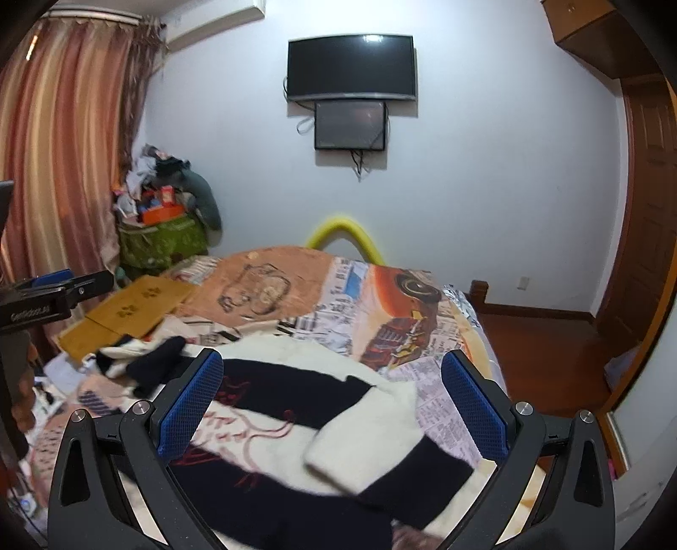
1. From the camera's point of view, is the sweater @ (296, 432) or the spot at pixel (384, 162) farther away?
the spot at pixel (384, 162)
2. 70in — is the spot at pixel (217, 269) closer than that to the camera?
yep
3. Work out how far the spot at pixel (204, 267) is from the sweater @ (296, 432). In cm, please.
96.0cm
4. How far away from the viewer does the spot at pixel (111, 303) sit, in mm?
707mm
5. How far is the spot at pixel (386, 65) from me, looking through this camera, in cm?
103.7cm
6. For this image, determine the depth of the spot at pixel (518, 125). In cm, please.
104.6cm
